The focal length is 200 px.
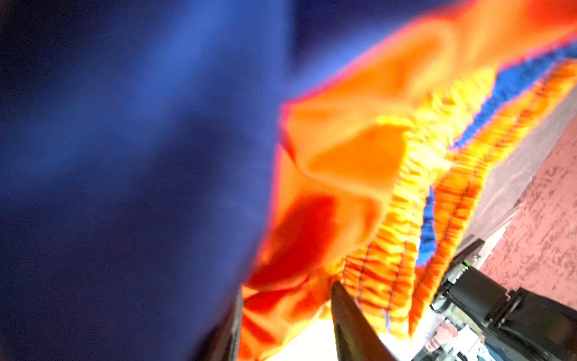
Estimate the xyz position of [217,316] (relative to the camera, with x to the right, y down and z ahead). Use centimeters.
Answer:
(-2.5, 4.6, 7.3)

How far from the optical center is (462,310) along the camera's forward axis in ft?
1.010

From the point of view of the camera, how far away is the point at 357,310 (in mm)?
76

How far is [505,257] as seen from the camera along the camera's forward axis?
0.542 metres

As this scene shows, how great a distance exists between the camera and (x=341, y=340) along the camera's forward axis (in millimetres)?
80

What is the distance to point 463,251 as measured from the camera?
358mm

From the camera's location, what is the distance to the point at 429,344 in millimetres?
696

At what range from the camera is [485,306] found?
28.7 cm

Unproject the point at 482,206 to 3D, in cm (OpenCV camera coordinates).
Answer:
(29.3, 3.9, 30.2)

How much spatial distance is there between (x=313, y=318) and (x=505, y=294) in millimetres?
361

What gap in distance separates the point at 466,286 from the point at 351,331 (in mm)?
369

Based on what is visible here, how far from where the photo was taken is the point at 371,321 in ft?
0.416

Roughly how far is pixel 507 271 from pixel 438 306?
1.335 ft

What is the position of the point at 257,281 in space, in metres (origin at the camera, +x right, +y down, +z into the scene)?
(-0.014, 0.045, 0.095)

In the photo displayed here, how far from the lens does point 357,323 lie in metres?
0.069
